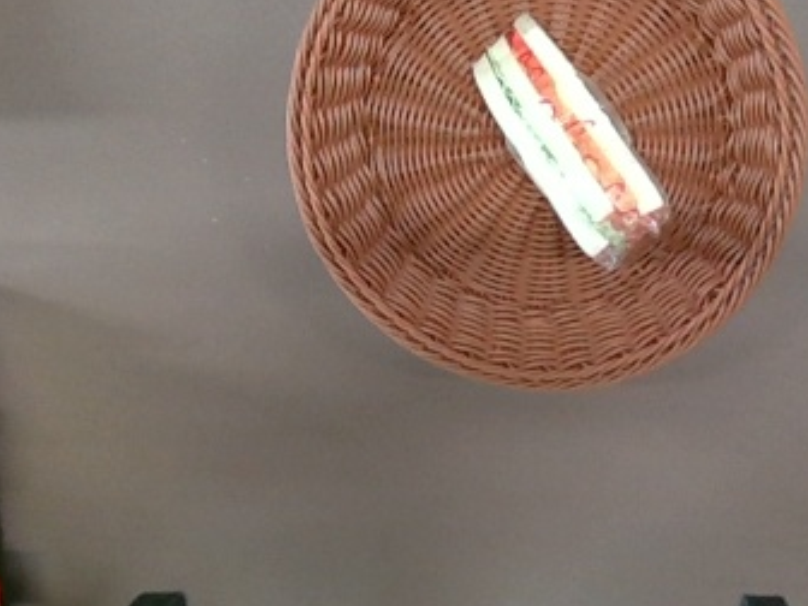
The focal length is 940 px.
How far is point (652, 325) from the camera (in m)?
0.571
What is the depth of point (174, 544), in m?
0.671
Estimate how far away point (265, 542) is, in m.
0.668
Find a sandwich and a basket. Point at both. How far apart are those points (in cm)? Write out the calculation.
Sandwich: pixel (568, 145), depth ≈ 47.7 cm
Basket: pixel (390, 203), depth ≈ 58.0 cm
Gap across the image ≈ 10.9 cm
Depth gap = 58.0 − 47.7 = 10.3 cm
Total distance = √(gap across the image² + depth gap²) = √(10.9² + 10.3²) = 15.0 cm
